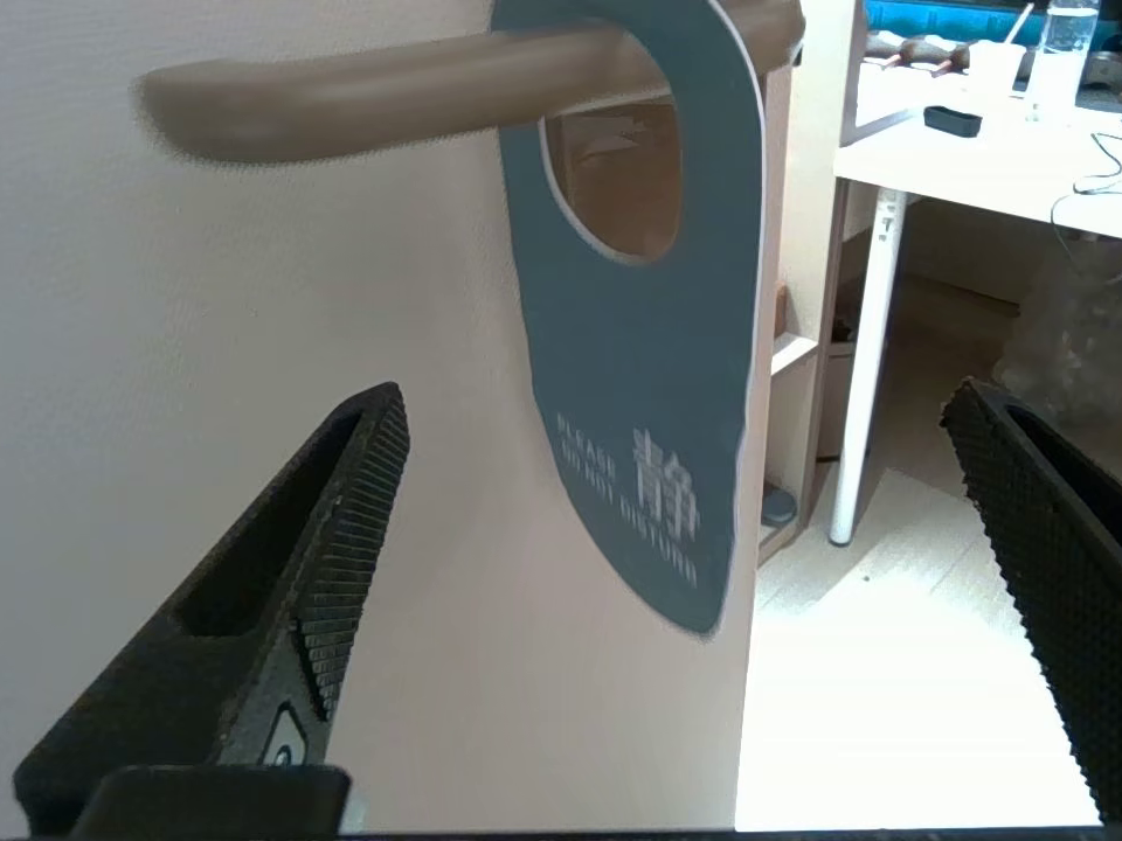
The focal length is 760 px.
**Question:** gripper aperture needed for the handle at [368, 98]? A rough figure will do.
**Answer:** I'd say 17mm.

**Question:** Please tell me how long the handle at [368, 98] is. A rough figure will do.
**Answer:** 91mm.

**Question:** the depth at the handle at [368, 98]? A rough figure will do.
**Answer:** The handle at [368, 98] sits about 130mm away.

